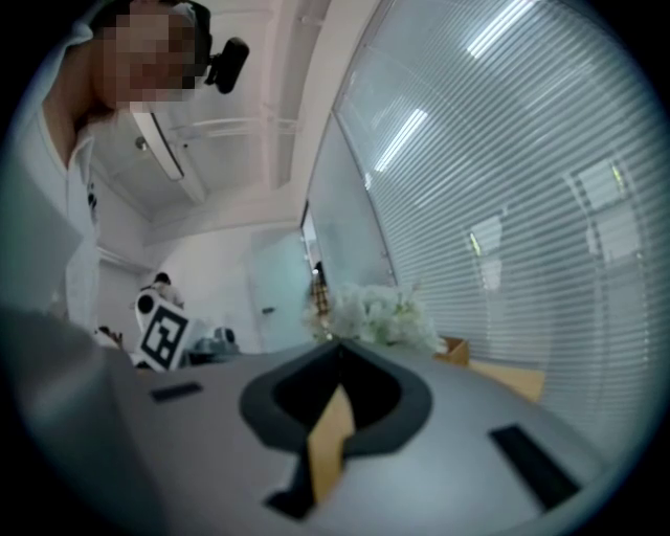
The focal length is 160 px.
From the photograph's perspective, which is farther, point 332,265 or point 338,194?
point 332,265

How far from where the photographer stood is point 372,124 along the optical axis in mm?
632

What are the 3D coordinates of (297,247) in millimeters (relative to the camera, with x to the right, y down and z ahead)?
(-672, -276, 2555)

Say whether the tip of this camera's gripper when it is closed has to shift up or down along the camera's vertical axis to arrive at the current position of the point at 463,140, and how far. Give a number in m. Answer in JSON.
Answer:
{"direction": "up", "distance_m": 0.407}

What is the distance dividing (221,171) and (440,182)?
10.453 feet

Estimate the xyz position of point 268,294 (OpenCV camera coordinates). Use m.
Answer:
(-1.054, 0.460, 2.242)

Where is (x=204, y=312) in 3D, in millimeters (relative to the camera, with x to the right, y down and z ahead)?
(-2005, 725, 1898)

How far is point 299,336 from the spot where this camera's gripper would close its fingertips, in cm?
239.4

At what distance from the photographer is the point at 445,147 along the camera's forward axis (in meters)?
0.37

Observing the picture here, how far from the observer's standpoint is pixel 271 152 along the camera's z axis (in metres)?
2.02

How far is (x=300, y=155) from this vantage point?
72.60 inches

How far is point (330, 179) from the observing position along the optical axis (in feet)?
3.89

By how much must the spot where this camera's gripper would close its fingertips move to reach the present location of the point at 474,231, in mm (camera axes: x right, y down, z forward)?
(395, -145, 257)

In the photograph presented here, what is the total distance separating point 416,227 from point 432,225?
7.7 centimetres

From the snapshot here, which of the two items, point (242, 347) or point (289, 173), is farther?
point (289, 173)

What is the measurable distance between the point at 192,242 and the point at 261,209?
1.34m

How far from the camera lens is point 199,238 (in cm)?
215.2

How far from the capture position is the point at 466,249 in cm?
39.9

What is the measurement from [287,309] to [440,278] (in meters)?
2.18

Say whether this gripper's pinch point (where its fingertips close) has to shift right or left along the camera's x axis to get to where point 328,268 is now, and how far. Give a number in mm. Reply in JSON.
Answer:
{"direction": "left", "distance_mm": 97}

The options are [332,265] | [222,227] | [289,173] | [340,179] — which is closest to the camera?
[340,179]

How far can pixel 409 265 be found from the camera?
0.63 m

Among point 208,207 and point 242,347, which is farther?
point 208,207

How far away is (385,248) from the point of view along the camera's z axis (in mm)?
733

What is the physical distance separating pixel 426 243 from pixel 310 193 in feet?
5.16

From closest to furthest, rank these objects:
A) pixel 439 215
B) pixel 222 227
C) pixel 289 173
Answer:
pixel 439 215 < pixel 222 227 < pixel 289 173

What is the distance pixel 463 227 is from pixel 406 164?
326 mm
